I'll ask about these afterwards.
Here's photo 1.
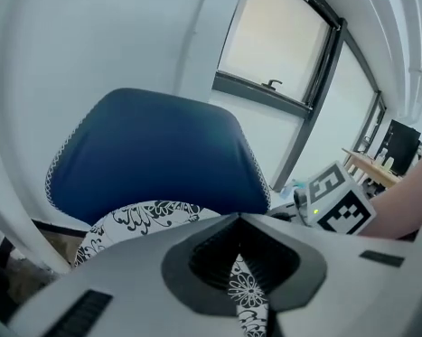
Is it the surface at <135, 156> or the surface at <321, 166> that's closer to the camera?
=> surface at <135, 156>
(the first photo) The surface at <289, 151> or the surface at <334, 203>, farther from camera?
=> surface at <289, 151>
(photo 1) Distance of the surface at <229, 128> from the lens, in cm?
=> 26.9
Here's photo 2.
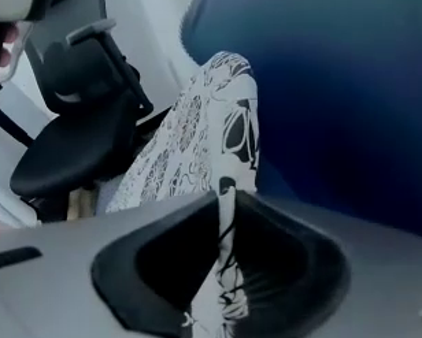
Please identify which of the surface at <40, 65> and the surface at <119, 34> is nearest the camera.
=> surface at <40, 65>
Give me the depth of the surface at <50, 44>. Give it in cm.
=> 66.9
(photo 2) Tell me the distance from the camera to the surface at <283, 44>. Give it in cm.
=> 17.4
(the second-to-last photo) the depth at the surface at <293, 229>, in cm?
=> 7.5
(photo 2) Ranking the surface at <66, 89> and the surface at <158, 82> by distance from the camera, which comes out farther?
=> surface at <158, 82>
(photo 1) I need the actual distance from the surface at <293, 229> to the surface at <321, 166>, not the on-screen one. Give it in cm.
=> 193.2
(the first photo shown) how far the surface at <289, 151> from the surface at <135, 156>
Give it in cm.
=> 119.8
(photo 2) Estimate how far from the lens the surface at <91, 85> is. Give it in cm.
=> 80.7
